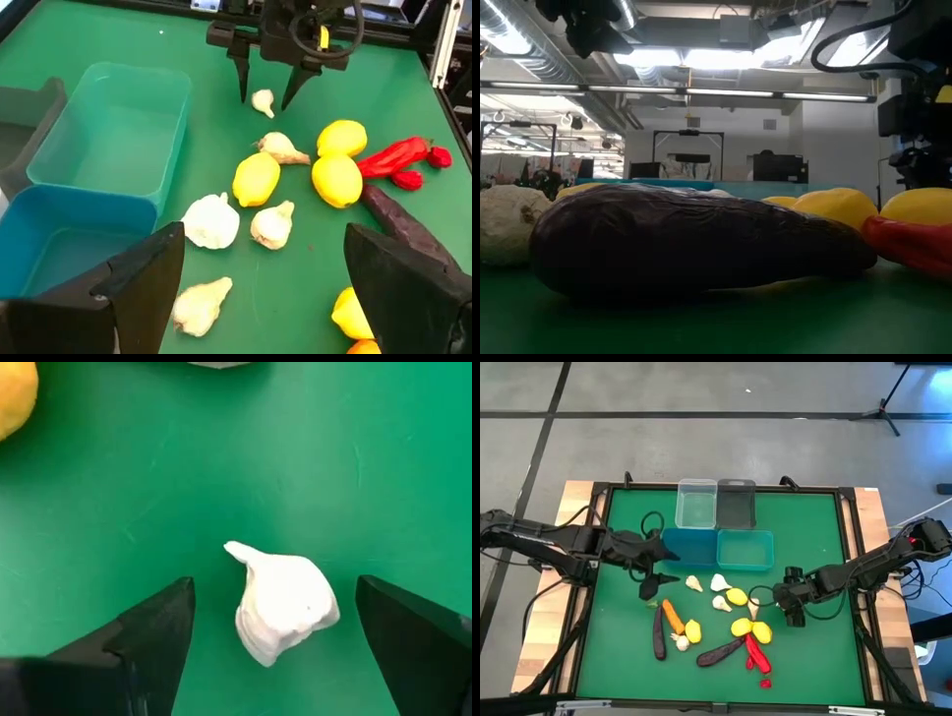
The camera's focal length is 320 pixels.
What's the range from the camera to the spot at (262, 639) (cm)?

11.2 centimetres.

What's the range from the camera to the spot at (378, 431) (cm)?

12.6 centimetres.

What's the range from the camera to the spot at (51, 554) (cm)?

12.7 centimetres.

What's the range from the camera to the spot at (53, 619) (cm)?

12.8 centimetres.

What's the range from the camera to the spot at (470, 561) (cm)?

12.8 centimetres.

